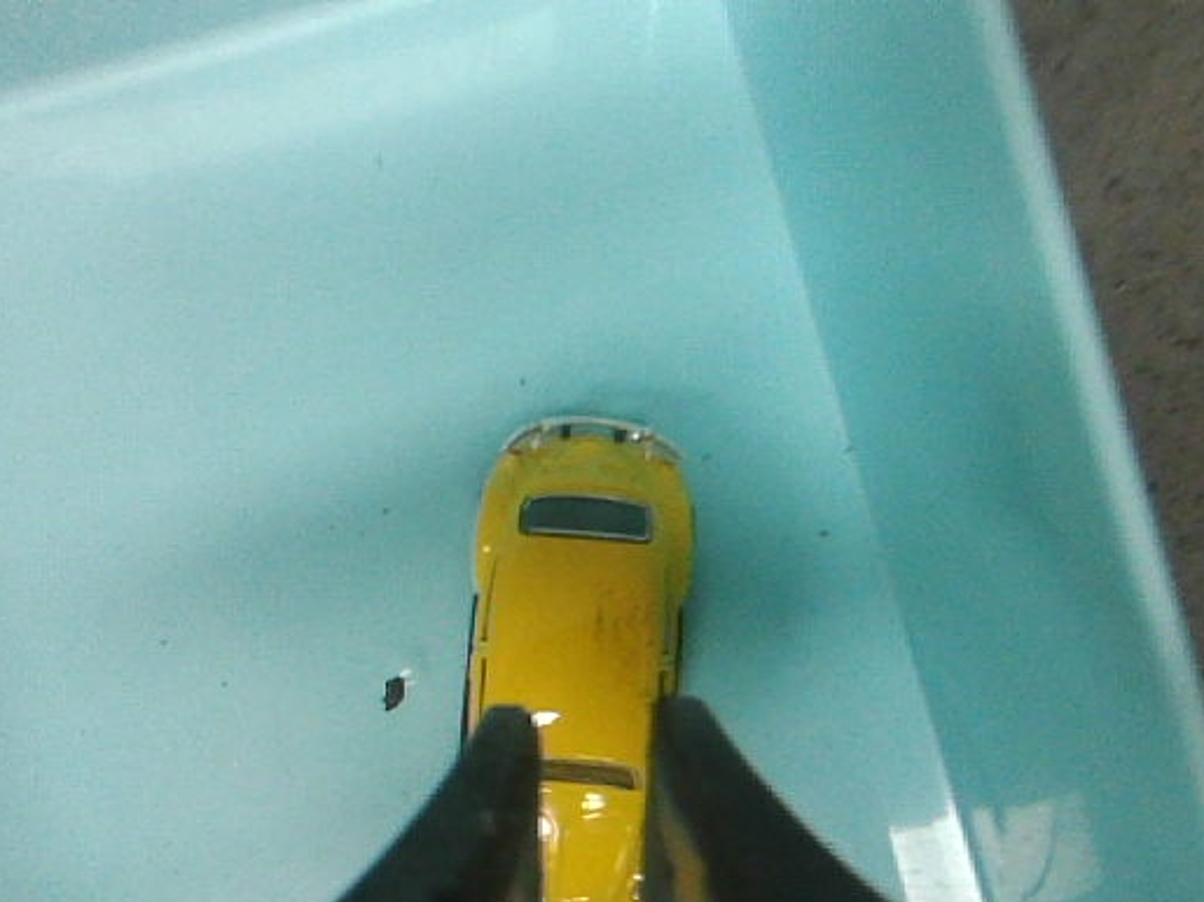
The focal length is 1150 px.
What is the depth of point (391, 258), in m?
0.27
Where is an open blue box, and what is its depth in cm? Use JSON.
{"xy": [195, 468], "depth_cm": 26.3}
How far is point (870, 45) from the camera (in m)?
0.22
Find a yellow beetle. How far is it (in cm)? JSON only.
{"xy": [578, 608], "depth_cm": 22.2}
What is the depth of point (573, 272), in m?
0.27
